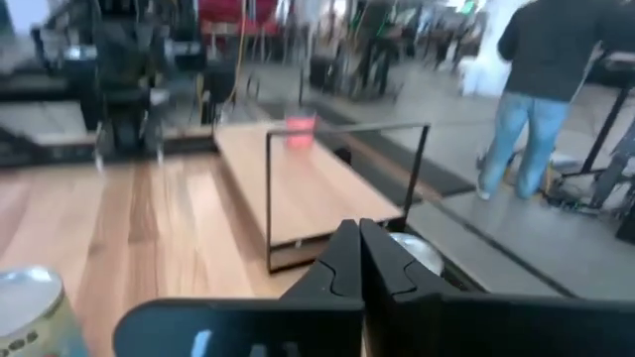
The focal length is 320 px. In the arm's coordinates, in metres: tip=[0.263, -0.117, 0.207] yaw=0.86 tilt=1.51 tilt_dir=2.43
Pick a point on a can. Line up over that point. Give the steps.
Can: pixel (41, 331)
Where the gripper would land: below the image
Offset right in the image ~ -0.188 m
Offset up in the image ~ 0.060 m
Image right, in the arm's axes = (cos(yaw), sin(yaw)) = (cos(0.86), sin(0.86)) = (0.652, 0.758)
Image up, in the arm's axes = (-sin(yaw), cos(yaw)) = (-0.758, 0.652)
Move = offset right * image right + offset up * image up = -0.188 * (0.652, 0.758) + 0.060 * (-0.758, 0.652) = (-0.168, -0.103) m
Target = tip + move = (0.263, -0.117) + (-0.168, -0.103) = (0.095, -0.220) m
Length of the move = sqrt((-0.168)**2 + (-0.103)**2) = 0.197 m
Lined up before the move (within 0.02 m)? 0.197 >= 0.02, so no
